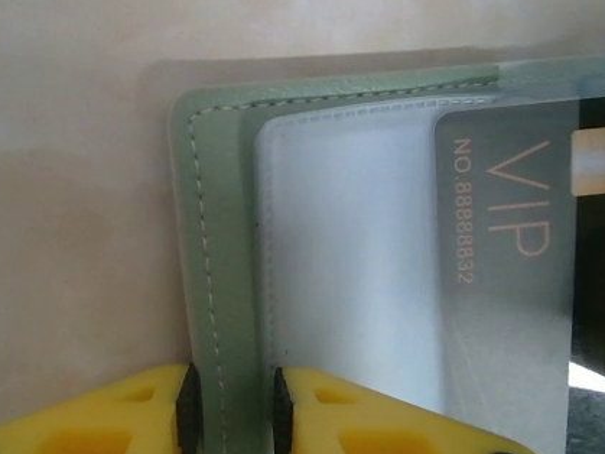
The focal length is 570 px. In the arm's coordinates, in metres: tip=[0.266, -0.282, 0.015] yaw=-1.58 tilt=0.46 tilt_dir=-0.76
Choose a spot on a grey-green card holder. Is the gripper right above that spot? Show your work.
Grey-green card holder: pixel (212, 240)
Spot straight below the gripper: (236, 393)
Error right in the image ≈ -0.004 m
Error up in the image ≈ 0.026 m
Image right, in the arm's axes = (cos(yaw), sin(yaw)) = (cos(-1.58), sin(-1.58)) = (-0.009, -1.000)
Image up, in the arm's axes = (-sin(yaw), cos(yaw)) = (1.000, -0.009)
Move = error right × image right + error up × image up = -0.004 × (-0.009, -1.000) + 0.026 × (1.000, -0.009) = (0.026, 0.004) m
Target = tip + move = (0.266, -0.282) + (0.026, 0.004) = (0.292, -0.278) m
Distance to move = √(0.026² + 0.004²) = 0.026 m
Lined up (within 0.02 m)? 0.026 ≥ 0.02, so no
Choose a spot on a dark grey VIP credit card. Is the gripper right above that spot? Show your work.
Dark grey VIP credit card: pixel (503, 268)
Spot straight below the gripper: (236, 393)
Error right in the image ≈ 0.046 m
Error up in the image ≈ 0.019 m
Image right, in the arm's axes = (cos(yaw), sin(yaw)) = (cos(-1.58), sin(-1.58)) = (-0.009, -1.000)
Image up, in the arm's axes = (-sin(yaw), cos(yaw)) = (1.000, -0.009)
Move = error right × image right + error up × image up = 0.046 × (-0.009, -1.000) + 0.019 × (1.000, -0.009) = (0.019, -0.046) m
Target = tip + move = (0.266, -0.282) + (0.019, -0.046) = (0.285, -0.328) m
Distance to move = √(0.019² + (-0.046)²) = 0.050 m
Lined up (within 0.02 m)? 0.050 ≥ 0.02, so no
